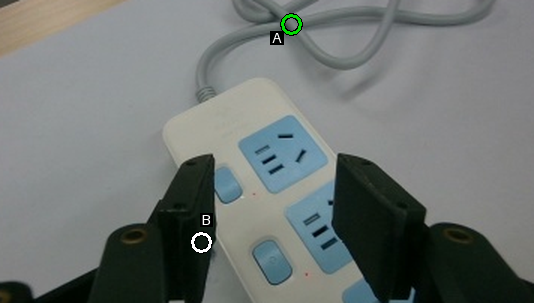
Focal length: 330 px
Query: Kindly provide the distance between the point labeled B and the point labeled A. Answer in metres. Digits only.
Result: 0.196
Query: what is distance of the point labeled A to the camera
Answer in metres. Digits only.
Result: 0.234
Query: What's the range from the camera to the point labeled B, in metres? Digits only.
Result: 0.076
